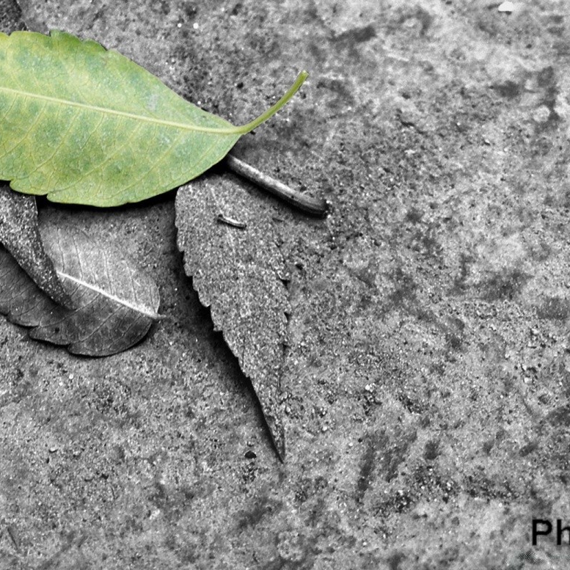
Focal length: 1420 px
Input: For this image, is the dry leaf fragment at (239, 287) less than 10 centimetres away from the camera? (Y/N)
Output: N.
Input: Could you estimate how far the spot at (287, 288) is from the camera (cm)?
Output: Roughly 20 centimetres from the viewpoint.
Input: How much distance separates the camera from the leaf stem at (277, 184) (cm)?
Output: 20 centimetres, roughly.
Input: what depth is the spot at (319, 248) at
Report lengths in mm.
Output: Depth: 201 millimetres.
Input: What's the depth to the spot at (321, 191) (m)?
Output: That's 0.21 metres.
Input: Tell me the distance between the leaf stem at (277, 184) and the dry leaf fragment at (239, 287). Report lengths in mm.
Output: It comes to 17 millimetres.
